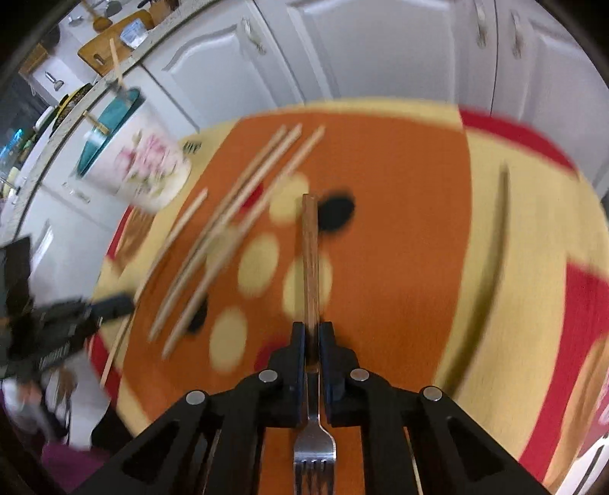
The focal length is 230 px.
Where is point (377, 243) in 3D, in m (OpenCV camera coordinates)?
(0.043, -0.016, 0.138)

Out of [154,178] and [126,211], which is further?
[126,211]

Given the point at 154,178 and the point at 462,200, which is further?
the point at 154,178

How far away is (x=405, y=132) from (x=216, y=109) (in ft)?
2.25

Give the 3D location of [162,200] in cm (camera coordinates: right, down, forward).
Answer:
(-17.0, -8.2, 22.9)

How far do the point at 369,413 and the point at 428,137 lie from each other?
0.20 m

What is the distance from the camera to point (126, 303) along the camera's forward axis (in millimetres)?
170

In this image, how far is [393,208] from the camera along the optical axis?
142 mm

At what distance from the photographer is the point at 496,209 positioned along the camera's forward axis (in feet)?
0.38

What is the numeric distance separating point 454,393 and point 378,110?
0.24m

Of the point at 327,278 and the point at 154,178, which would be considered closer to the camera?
the point at 327,278

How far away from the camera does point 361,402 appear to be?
71 millimetres

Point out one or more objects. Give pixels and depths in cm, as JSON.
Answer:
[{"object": "dark chopstick", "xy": [504, 219], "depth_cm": 11.2}, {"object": "wooden handle", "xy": [310, 263], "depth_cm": 14.1}]

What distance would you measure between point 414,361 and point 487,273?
68 mm

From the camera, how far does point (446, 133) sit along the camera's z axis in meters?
0.15

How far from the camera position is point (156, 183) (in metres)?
0.21

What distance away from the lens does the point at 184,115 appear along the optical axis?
2.022 ft

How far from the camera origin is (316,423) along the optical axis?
0.11 meters
